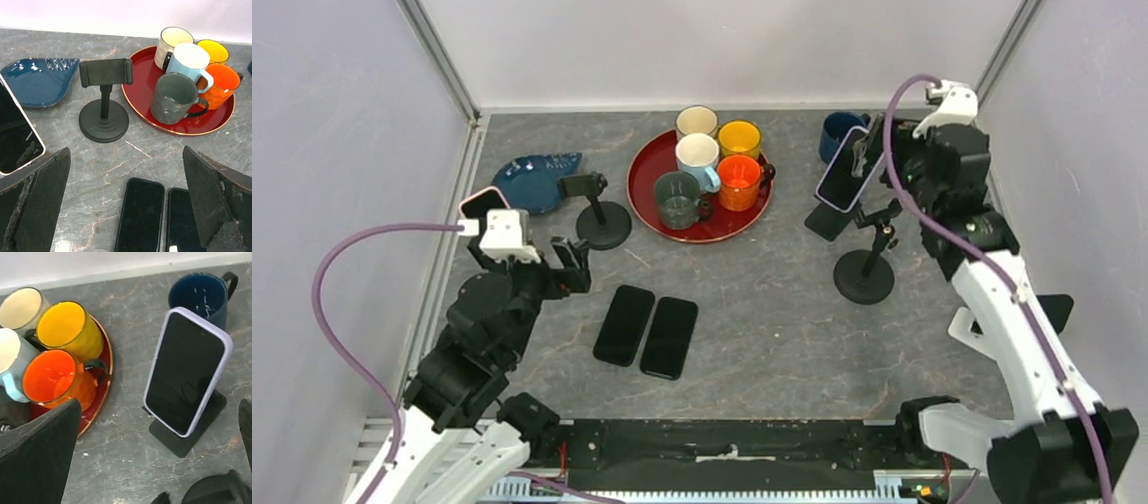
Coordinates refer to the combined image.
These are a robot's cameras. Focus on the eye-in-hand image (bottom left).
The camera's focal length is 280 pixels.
Prompt: Tell me the distance from the viewpoint to the phone at [187, 370].
[A] 140 mm
[B] 291 mm
Response: B

Prompt: ok so the point at [119, 411] and the point at [150, 287], which one is further away from the camera in this shot
[A] the point at [119, 411]
[B] the point at [150, 287]
Response: B

Prompt: Tell me how far into the scene the point at [129, 329] sits, measured from the camera.
[A] 949 mm
[B] 523 mm
[C] 1720 mm
Response: B

Prompt: The point at [32, 427] and the phone at [187, 370]: distance?
[A] 438 mm
[B] 209 mm
[C] 47 mm
[D] 99 mm
Response: B

Prompt: Which lies at a shorter distance from the camera: the point at [32, 427] or the point at [4, 331]?
[A] the point at [32, 427]
[B] the point at [4, 331]
Response: A

